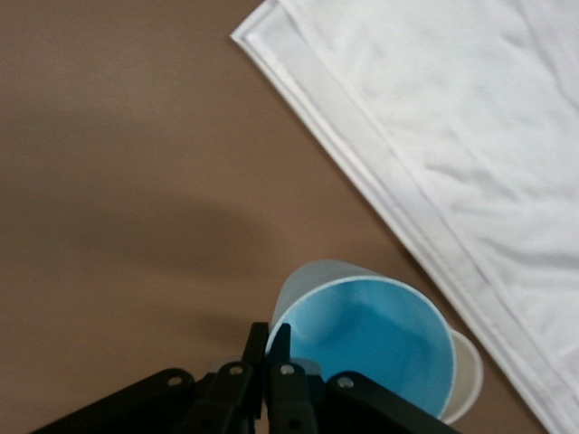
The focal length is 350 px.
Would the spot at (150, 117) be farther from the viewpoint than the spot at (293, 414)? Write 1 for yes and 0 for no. 1
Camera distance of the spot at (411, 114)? approx. 0.271 meters
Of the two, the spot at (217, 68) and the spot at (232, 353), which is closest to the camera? the spot at (217, 68)
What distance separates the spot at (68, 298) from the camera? approx. 0.282 meters
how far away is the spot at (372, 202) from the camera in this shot approx. 0.281 meters
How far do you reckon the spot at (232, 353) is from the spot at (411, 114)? approx. 0.245 meters
